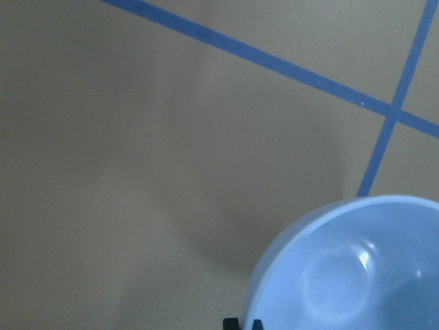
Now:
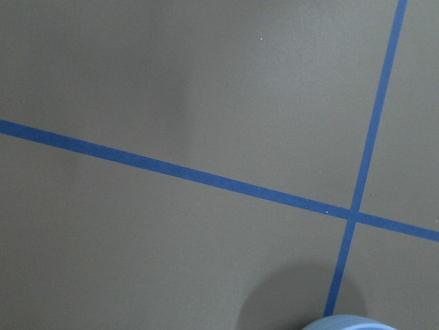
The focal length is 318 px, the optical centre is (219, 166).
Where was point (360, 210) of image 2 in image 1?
[402, 108]
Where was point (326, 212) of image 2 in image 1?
[363, 104]
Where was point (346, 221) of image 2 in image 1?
[384, 118]
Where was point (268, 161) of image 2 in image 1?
[300, 29]
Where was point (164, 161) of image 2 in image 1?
[173, 10]
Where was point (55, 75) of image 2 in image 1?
out of view
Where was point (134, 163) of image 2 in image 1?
[137, 8]
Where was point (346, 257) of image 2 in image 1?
[379, 161]
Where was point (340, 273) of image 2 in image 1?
[370, 179]
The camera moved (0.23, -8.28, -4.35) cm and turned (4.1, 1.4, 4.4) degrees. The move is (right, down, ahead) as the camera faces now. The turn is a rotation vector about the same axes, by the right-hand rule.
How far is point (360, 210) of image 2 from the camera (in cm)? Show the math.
Match in image 1: (402, 108)
Lens distortion: small
Corrected for the turn = (402, 108) rotated by (-4.1, -1.4, -4.4) degrees = (386, 119)
Disparity in y = 119 − 210 = -91 px
Pixels from centre = 119 − 166 = -47 px
Depth = (focal length × move down − pixels from centre × move ahead) / disparity = (318 × (-8.28) − (-47) × (-4.35)) / (-91) = (-2633.04 − 204.45) / (-91) = -2837.49 / (-91) = 31.2 cm
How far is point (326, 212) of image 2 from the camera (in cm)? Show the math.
Match in image 1: (363, 104)
Lens distortion: small
Corrected for the turn = (363, 104) rotated by (-4.1, -1.4, -4.4) degrees = (348, 118)
Disparity in y = 118 − 212 = -94 px
Pixels from centre = 118 − 166 = -48 px
Depth = (focal length × move down − pixels from centre × move ahead) / disparity = (318 × (-8.28) − (-48) × (-4.35)) / (-94) = (-2633.04 − 208.8) / (-94) = -2841.84 / (-94) = 30.2 cm
